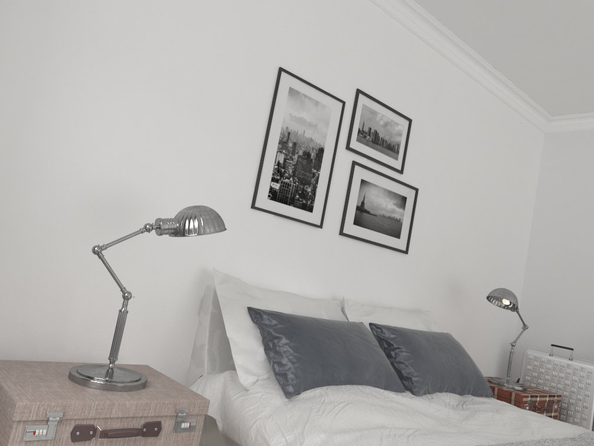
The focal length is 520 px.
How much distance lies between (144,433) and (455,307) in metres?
3.09

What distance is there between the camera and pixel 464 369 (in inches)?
122

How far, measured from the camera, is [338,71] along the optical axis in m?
3.24

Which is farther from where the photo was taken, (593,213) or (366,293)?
(593,213)

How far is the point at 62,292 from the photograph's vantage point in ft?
7.28

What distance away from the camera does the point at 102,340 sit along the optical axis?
7.68ft

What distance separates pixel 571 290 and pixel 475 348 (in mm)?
1058

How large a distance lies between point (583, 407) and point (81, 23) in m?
4.42

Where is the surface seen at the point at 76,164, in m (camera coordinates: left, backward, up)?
(0.94, -2.23, 0.25)

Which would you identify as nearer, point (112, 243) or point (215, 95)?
point (112, 243)

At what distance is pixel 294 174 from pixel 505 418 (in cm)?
169

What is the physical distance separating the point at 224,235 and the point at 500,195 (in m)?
2.91

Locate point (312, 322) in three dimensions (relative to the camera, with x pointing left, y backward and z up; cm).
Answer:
(-7, -252, -48)

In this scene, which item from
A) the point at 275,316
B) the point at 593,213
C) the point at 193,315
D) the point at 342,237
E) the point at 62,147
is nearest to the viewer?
the point at 62,147

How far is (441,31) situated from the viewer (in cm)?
382

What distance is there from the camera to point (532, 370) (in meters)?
4.46

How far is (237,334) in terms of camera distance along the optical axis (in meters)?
2.39

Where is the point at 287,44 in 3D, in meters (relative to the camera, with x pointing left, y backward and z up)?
(0.06, -2.96, 1.01)

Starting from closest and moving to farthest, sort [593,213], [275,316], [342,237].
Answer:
[275,316] < [342,237] < [593,213]

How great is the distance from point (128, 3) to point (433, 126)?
239 cm

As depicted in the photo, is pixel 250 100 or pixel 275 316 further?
pixel 250 100

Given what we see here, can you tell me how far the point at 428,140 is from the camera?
390 centimetres

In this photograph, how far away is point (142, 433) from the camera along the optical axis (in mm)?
1716
